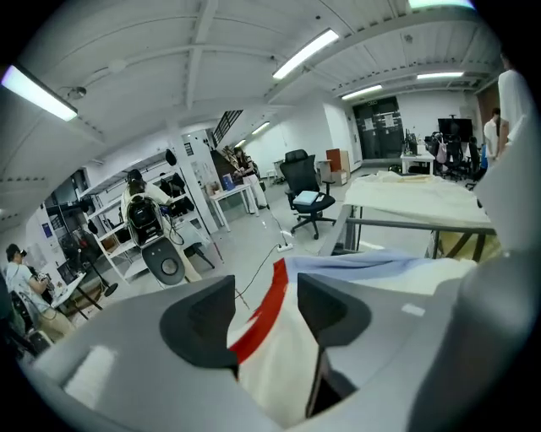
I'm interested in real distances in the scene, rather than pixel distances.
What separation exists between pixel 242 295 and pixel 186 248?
2.853ft

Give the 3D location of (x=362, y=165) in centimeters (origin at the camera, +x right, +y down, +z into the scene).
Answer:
(409.0, -203.4, 450.5)

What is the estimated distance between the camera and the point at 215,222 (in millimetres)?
3085

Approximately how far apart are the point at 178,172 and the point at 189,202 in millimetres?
542

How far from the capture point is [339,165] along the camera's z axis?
10.917 feet

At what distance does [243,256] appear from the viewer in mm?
1693

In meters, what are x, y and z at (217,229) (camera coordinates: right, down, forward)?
(-1.139, 0.372, 2.872)

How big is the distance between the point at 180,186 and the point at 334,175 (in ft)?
12.021

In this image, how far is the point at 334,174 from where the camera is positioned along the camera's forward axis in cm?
323.5

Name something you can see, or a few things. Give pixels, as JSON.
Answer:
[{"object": "red collar", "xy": [259, 321]}]

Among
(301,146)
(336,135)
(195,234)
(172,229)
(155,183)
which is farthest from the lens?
(301,146)

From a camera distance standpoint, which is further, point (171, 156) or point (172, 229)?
point (171, 156)

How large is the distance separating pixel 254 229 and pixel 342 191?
7.692 ft

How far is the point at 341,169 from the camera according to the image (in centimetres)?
334.4

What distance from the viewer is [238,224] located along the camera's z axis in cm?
280.3

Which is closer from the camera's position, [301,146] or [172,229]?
[172,229]

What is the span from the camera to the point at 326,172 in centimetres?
353.3

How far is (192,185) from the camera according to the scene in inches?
96.33
